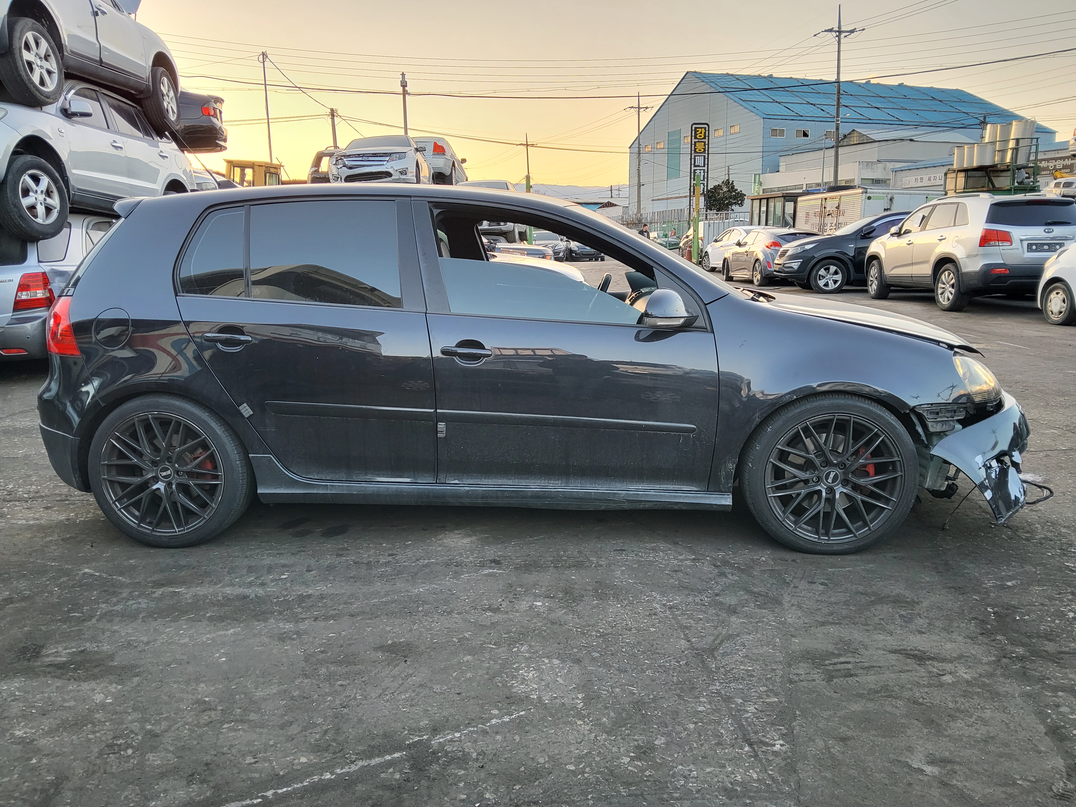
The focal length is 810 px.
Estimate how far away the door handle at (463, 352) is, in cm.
298.1
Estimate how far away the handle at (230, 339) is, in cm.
303.3
